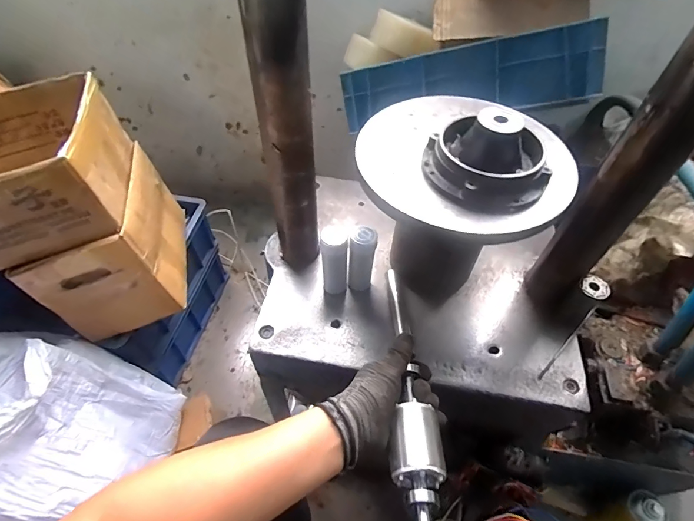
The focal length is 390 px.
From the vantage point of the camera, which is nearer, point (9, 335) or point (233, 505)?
point (233, 505)

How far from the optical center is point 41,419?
0.564 metres

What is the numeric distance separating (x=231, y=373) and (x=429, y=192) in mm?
732

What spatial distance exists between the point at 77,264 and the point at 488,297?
2.087 ft

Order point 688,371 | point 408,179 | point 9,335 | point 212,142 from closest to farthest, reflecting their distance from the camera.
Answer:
point 408,179
point 688,371
point 9,335
point 212,142

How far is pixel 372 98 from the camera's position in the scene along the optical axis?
2.377ft

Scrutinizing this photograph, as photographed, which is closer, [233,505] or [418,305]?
[233,505]

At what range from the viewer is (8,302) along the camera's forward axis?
0.757 meters

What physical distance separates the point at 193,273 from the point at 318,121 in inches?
22.18

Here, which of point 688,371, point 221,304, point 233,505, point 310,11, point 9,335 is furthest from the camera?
point 221,304

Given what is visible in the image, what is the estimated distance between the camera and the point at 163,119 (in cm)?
115.8

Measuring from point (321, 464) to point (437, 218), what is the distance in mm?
283

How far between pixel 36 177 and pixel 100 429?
1.351ft

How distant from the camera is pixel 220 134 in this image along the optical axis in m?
1.168

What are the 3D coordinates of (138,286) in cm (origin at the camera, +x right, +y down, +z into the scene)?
(-35.1, 4.3, 64.6)

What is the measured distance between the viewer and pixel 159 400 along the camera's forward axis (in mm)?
724

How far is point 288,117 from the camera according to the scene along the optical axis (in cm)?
43.2

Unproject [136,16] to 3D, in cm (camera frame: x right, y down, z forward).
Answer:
(-55.2, -63.6, 100.3)

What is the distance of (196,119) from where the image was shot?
1.144 metres

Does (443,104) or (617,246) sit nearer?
(443,104)

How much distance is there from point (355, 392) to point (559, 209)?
302mm

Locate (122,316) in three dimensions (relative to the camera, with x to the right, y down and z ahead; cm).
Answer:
(-39.6, 9.8, 67.4)

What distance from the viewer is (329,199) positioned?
727mm
